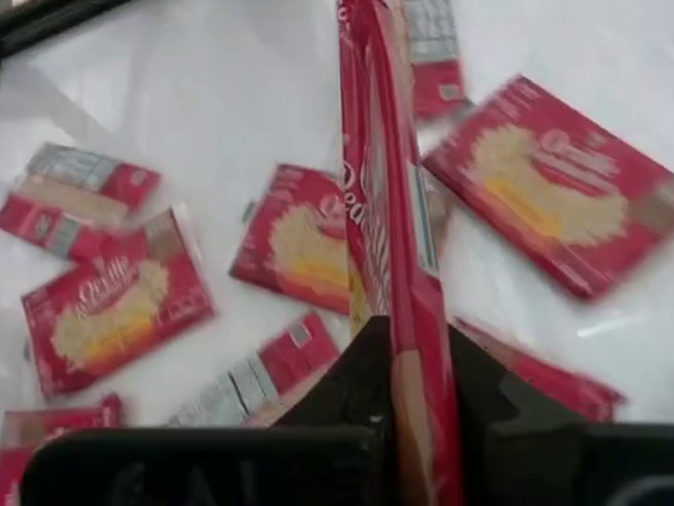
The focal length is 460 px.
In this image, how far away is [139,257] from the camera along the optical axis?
389 mm

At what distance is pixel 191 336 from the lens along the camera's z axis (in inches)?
14.13

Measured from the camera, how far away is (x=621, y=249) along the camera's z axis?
27.1cm

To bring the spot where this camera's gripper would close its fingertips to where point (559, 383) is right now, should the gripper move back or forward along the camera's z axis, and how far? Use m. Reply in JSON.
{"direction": "forward", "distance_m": 0.148}

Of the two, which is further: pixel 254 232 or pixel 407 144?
pixel 254 232

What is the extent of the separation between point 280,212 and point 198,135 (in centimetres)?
14.0

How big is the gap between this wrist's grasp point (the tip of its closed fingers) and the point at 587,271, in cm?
21.5

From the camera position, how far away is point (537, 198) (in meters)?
0.30

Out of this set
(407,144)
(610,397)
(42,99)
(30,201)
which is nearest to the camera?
(407,144)

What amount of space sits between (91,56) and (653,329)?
2.039ft

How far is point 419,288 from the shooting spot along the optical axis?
0.247 ft

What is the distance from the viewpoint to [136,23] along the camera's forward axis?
1.784 ft

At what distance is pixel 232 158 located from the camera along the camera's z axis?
0.42 meters

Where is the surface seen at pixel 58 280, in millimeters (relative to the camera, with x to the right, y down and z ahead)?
(-246, 24, 406)

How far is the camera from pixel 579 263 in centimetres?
27.5

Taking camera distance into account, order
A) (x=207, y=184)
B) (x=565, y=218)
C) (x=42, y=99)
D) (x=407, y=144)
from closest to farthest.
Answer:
(x=407, y=144), (x=565, y=218), (x=207, y=184), (x=42, y=99)

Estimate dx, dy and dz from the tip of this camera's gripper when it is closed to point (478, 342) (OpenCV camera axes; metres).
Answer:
(0.076, 0.038, 0.177)

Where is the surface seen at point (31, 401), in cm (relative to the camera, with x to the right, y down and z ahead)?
(-25.0, 12.1, 37.6)

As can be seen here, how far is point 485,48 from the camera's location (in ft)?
1.25

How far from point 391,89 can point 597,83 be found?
12.58 inches

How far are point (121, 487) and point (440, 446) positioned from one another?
0.04 meters

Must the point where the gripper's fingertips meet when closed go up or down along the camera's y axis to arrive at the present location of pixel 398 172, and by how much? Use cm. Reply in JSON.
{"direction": "up", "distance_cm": 3.4}

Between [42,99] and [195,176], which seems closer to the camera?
[195,176]

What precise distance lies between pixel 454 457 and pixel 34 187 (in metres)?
0.52

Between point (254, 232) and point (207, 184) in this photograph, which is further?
point (207, 184)

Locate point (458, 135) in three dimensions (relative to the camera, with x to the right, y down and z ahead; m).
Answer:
(0.092, -0.089, 0.341)

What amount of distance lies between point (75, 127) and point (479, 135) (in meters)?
0.43
